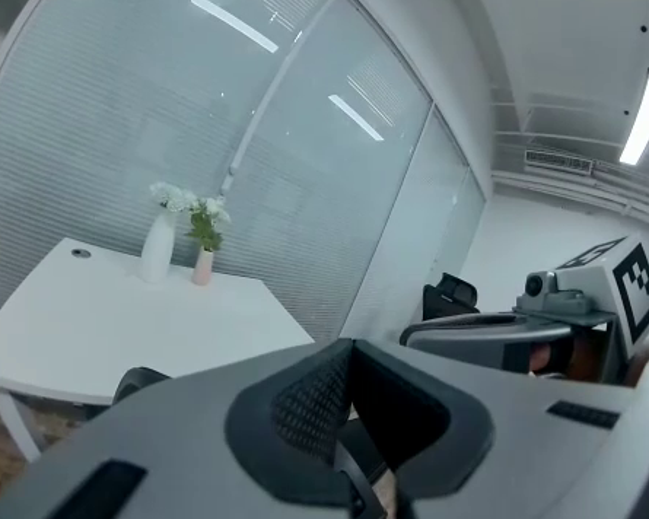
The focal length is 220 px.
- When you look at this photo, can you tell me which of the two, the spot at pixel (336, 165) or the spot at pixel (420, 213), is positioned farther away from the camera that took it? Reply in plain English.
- Of the pair the spot at pixel (336, 165) and the spot at pixel (420, 213), the one farther out is the spot at pixel (420, 213).
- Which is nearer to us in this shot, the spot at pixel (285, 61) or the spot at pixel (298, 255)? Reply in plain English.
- Depth-wise, of the spot at pixel (285, 61) and the spot at pixel (298, 255), the nearer is the spot at pixel (285, 61).
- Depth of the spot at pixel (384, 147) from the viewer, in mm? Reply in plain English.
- The camera sees the spot at pixel (384, 147) at a depth of 1197 mm.
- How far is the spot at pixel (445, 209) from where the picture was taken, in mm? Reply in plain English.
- From the lens, the spot at pixel (445, 209) is about 1903 mm away.
